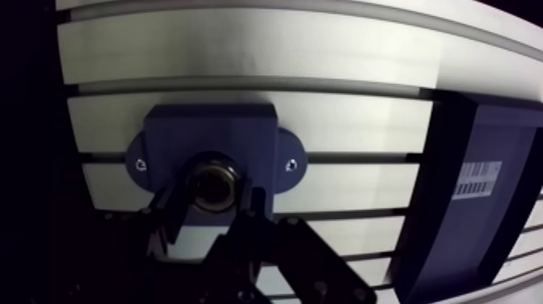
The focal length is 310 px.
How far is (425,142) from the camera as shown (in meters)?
0.212

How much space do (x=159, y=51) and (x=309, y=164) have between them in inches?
4.80

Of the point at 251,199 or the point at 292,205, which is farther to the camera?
the point at 292,205

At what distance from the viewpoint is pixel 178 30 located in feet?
0.534

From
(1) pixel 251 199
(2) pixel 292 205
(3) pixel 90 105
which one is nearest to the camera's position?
(1) pixel 251 199

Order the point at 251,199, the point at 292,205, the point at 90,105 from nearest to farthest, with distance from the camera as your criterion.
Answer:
1. the point at 251,199
2. the point at 90,105
3. the point at 292,205

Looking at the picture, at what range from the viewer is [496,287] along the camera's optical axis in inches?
13.09

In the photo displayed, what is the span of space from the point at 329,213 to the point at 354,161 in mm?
50

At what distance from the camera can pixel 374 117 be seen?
7.77 inches

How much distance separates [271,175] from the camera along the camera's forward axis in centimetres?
18.3

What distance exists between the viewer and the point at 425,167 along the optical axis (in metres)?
0.220

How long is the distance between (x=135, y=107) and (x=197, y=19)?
0.068 meters

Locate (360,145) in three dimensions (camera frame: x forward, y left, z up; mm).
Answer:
(206, -63, 10)

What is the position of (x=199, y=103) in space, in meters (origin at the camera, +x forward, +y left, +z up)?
(0.186, 0.042, 0.035)

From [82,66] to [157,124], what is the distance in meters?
0.070

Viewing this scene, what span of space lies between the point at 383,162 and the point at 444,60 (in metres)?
0.088

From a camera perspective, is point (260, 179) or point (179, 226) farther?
point (260, 179)

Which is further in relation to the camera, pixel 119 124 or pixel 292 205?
pixel 292 205

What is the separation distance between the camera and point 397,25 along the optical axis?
0.168 meters

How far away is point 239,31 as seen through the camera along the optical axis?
0.166 meters

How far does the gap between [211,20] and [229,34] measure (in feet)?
0.044

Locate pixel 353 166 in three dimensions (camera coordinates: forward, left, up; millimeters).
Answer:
(214, -60, -5)

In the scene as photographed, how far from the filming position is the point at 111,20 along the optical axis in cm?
15.5
